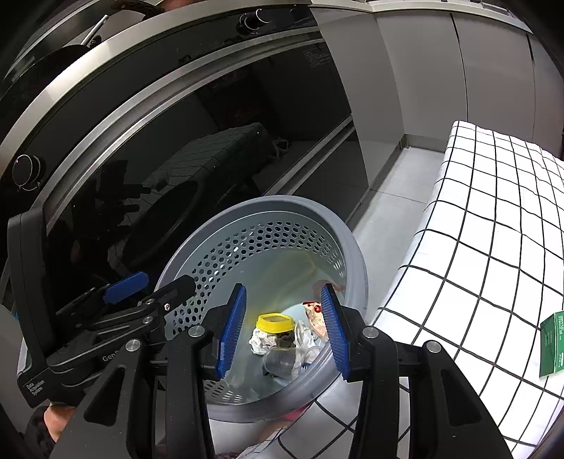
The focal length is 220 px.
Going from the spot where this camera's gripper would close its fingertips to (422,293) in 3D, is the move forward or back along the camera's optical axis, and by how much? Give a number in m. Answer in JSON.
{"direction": "forward", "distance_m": 0.020}

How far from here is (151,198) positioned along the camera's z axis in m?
0.284

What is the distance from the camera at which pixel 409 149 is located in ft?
3.057

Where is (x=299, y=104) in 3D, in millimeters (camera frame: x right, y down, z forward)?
(35, -300, 408)

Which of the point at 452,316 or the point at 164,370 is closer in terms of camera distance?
the point at 164,370

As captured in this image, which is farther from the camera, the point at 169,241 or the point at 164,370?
the point at 169,241

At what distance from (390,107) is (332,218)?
857 millimetres

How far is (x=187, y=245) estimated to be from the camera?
0.293 metres

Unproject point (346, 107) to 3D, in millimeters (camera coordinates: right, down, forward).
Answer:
(182, -384, 521)

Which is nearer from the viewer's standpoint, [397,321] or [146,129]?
[397,321]

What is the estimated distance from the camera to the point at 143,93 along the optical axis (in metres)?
0.204

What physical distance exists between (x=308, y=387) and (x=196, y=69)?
42.1 cm

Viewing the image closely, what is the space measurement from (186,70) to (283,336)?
48.9 centimetres

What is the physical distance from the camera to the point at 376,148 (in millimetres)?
714

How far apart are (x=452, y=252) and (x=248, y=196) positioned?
0.350 meters

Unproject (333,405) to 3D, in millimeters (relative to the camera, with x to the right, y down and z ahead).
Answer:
(37, 121, 123)

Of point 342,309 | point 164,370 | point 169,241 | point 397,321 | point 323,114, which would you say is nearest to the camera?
point 164,370

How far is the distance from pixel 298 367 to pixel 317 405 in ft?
0.759

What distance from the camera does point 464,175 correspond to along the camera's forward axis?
0.649 feet

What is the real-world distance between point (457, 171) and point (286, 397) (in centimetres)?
31.6

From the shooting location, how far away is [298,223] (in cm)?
27.7

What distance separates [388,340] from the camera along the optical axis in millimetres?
68

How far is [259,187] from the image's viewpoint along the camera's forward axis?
0.418 meters

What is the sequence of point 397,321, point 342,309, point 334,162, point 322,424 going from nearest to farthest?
point 342,309, point 322,424, point 397,321, point 334,162

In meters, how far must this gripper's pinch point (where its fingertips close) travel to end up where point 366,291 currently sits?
0.070

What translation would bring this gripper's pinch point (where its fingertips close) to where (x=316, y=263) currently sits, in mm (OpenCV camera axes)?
(48, -3, 191)

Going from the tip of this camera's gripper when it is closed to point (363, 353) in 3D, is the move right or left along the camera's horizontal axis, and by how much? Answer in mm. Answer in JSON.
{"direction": "right", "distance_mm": 28}
